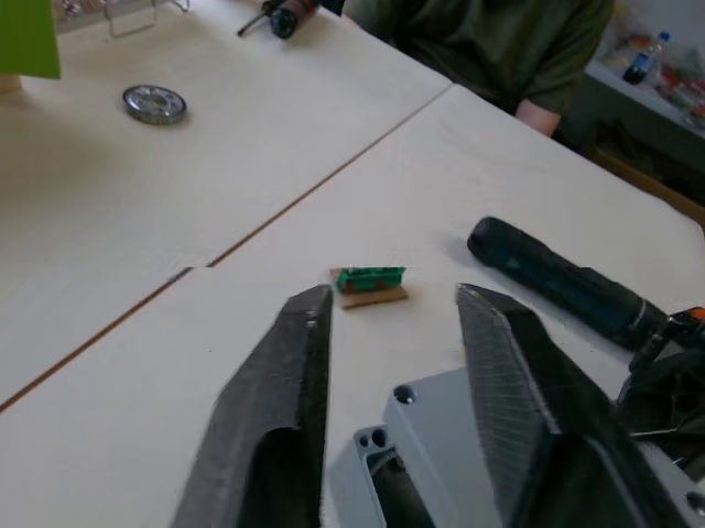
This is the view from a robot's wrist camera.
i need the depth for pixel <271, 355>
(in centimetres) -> 7.0
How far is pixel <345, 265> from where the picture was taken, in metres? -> 0.303
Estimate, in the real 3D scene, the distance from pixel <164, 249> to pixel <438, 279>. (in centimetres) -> 19.0
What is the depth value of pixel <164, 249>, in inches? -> 10.3
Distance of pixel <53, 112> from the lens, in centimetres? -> 30.4
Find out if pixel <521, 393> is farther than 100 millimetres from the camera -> no
